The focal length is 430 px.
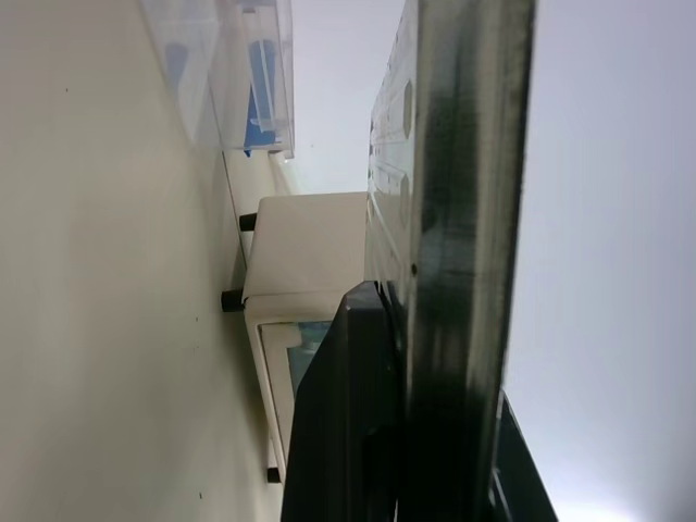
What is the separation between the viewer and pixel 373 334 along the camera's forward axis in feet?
0.223

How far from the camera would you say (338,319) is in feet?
0.240
